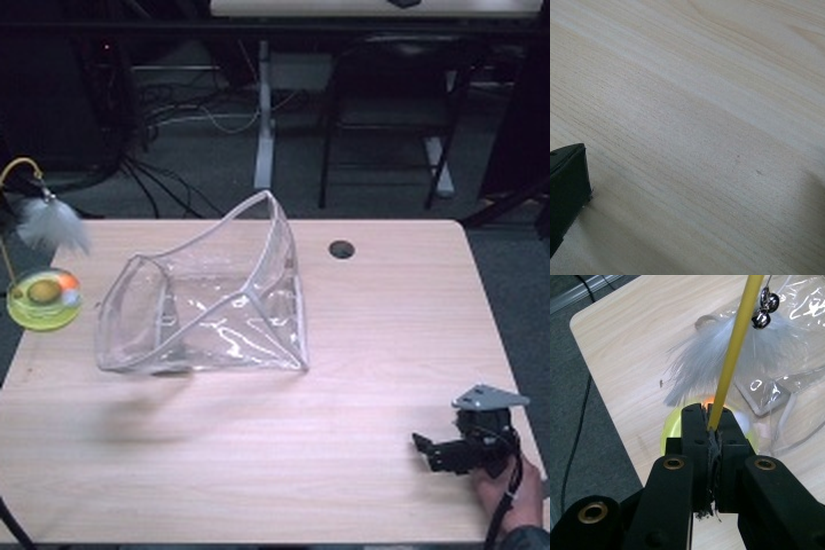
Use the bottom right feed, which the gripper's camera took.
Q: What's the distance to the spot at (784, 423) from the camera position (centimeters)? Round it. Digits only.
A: 42
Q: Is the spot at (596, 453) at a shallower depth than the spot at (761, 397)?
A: no
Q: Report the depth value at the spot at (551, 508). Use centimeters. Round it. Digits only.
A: 110
